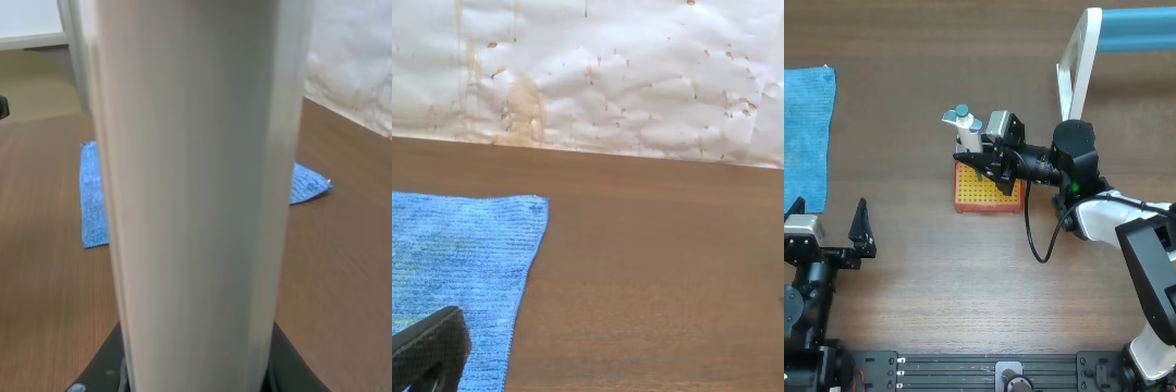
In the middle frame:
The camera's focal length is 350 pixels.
By how much, and which way, is the cloth at [398, 271] off to the side of the gripper? Answer in a sentence. Taken left-right from the claw, the cloth at [398, 271] is located 22.5 centimetres left.
Suppose you drive the end effector forward by 10 centimetres. Would you still come up short of the cloth at [398, 271]? yes
